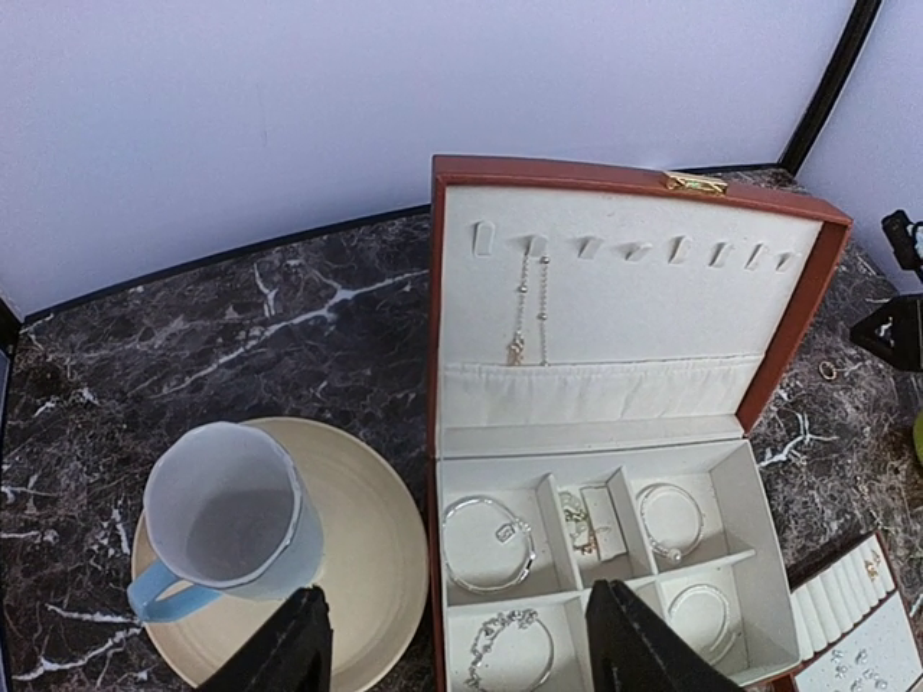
From the jaws, the jewelry box @ <623, 310> is off to the right as seen in the photo.
In the camera's frame, moving the jewelry box @ <623, 310> to where the lid @ <652, 296> is takes 1.5 cm right, 0.8 cm up and 0.5 cm back.
